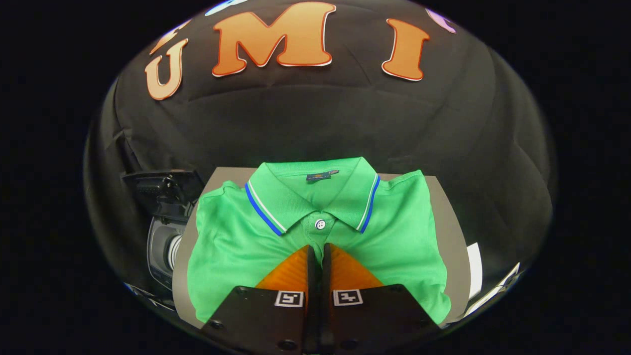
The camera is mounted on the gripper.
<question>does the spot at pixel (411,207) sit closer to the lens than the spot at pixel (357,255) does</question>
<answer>no</answer>
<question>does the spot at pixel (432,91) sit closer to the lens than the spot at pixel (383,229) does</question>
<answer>no</answer>
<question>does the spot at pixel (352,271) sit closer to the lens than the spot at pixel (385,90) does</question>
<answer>yes</answer>
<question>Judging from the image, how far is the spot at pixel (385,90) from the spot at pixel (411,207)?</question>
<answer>18.6 inches</answer>
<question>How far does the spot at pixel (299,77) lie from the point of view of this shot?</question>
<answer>16.1 inches</answer>
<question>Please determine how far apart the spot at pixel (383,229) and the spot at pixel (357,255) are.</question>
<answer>1.8 inches</answer>
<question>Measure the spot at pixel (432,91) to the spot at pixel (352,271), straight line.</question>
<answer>26.4 inches</answer>
